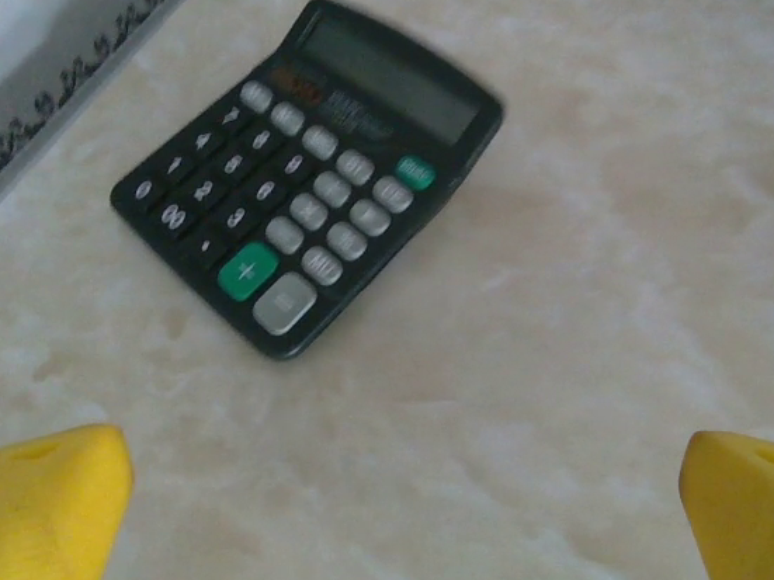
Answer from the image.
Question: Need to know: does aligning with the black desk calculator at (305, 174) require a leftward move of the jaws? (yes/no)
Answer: yes

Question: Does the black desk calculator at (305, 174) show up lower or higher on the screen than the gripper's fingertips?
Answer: higher

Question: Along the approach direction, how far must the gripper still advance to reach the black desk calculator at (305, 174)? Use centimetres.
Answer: 16.0 cm

